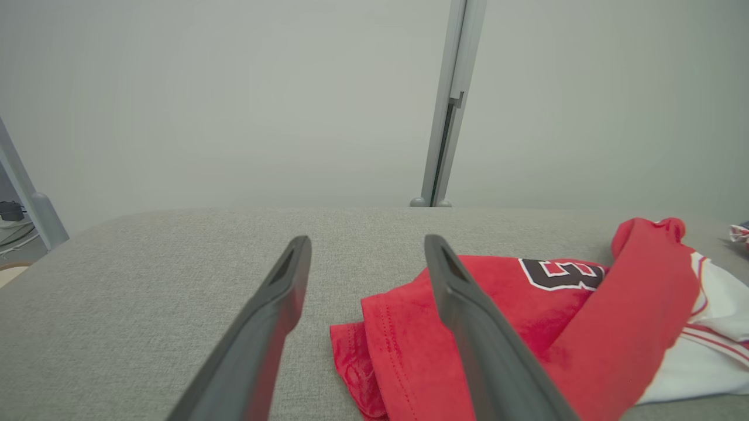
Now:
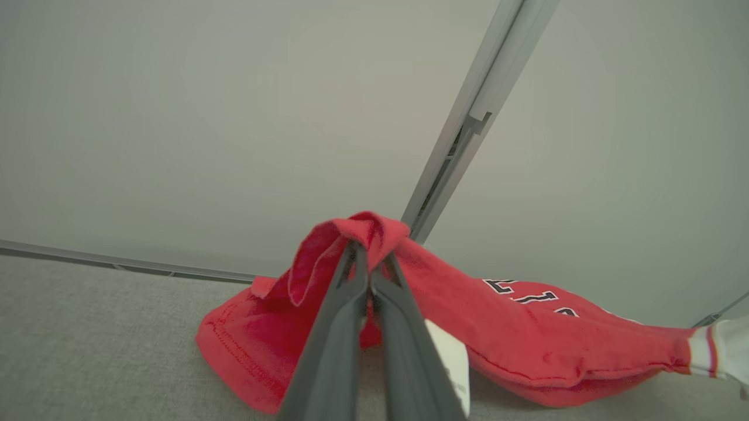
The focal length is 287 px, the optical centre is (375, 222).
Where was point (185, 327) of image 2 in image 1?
[332, 212]
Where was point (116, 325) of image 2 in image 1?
[306, 213]
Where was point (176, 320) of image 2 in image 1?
[328, 212]
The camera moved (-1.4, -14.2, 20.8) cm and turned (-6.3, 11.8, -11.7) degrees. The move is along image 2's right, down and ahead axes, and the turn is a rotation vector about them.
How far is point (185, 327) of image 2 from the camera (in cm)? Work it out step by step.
Same point in image 1: (332, 212)
Lens distortion: small
Corrected for the turn = (332, 212) rotated by (6.3, -11.8, 11.7) degrees = (275, 163)
Shift in y = 163 − 327 = -164 px
Pixels from centre = 163 − 222 = -59 px
Depth = (focal length × move down − pixels from centre × move ahead) / shift = (287 × (-14.2) − (-59) × 20.8) / (-164) = (-4075.4 − (-1227.2)) / (-164) = -2848.2 / (-164) = 17.4 cm
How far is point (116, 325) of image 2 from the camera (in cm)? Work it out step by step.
Same point in image 1: (306, 213)
Lens distortion: too large to triangulate
Estimated depth ≈ 15.9 cm
